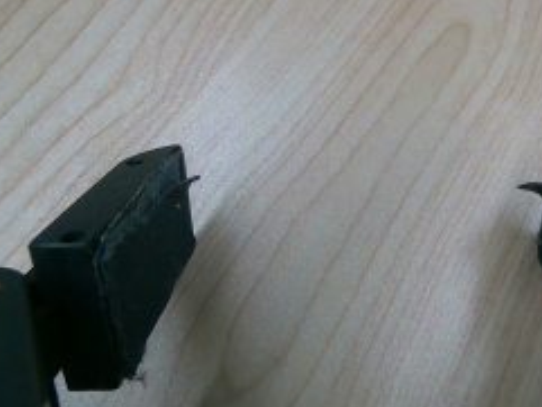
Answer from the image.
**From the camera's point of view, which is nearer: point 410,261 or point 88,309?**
point 88,309

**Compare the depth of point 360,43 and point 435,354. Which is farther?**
point 360,43

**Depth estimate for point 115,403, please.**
10.0 centimeters

